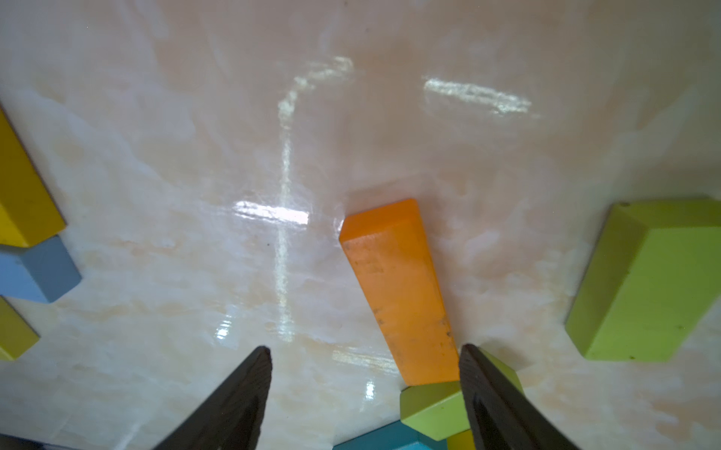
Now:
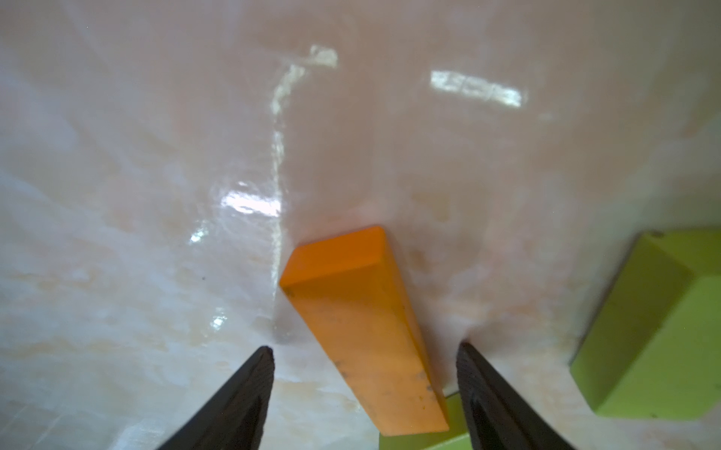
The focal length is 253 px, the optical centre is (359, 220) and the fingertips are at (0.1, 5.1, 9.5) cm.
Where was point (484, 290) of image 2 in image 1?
[494, 253]
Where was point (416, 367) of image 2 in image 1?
[439, 314]
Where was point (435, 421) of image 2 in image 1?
[451, 368]
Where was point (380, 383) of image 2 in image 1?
[409, 330]
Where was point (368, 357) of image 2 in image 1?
[401, 305]
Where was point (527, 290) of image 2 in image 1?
[527, 253]
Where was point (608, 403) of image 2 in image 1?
[593, 347]
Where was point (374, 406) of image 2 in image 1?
[402, 353]
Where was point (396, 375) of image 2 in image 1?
[422, 322]
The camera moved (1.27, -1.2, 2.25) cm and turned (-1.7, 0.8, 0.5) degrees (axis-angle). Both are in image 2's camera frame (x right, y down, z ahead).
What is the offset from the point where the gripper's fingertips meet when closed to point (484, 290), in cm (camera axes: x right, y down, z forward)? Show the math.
Same point in image 1: (494, 253)
Lens distortion: small
With the camera's turn undone = (494, 253) rotated by (1.7, -0.8, -0.5) degrees = (489, 244)
Parallax in y = 244 − 290 = -46 px
Pixels from centre = 244 − 220 = 24 px
Depth = (focal length × move down − pixels from centre × move ahead) ÷ parallax = (253 × (-1.2) − 24 × 2.25) ÷ (-46) = (-303.6 − 54) ÷ (-46) = -357.6 ÷ (-46) = 7.8 cm
Right of the camera ≈ 3.8 cm
Down from the camera ≈ 2.0 cm
Offset = (right, down, depth) − fingertips = (3.8, 2.0, 7.8) − (0.1, 5.1, 9.5) = (3.7, -3.1, -1.7) cm
Between the fingers? no
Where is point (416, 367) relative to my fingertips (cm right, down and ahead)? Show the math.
Same point in image 1: (439, 314)
Lens distortion: small
With the camera's turn undone = (439, 314) rotated by (1.7, -0.8, -0.5) degrees = (435, 304)
Parallax in y = 304 − 367 = -63 px
Pixels from centre = 304 − 220 = 84 px
Depth = (focal length × move down − pixels from centre × move ahead) ÷ parallax = (253 × (-1.2) − 84 × 2.25) ÷ (-63) = (-303.6 − 189) ÷ (-63) = -492.6 ÷ (-63) = 7.8 cm
Right of the camera ≈ 1.7 cm
Down from the camera ≈ 4.3 cm
Offset = (right, down, depth) − fingertips = (1.7, 4.3, 7.8) − (0.1, 5.1, 9.5) = (1.6, -0.8, -1.7) cm
Between the fingers? maybe
